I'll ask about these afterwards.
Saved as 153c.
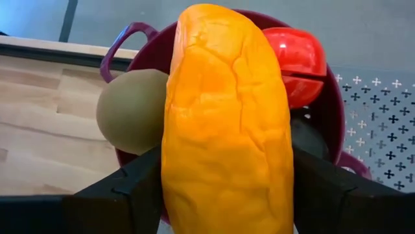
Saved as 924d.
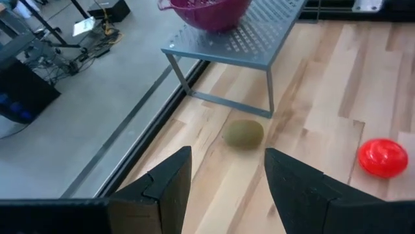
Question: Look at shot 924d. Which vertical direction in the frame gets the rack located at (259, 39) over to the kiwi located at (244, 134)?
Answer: Down.

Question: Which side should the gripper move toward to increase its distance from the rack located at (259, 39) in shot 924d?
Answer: Left.

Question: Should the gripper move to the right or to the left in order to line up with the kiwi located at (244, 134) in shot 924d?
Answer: Right.

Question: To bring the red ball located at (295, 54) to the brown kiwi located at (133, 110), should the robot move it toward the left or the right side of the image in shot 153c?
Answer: Left.

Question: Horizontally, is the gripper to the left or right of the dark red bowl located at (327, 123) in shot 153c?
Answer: Left.

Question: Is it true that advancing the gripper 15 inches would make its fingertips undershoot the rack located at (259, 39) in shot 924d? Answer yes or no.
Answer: No.

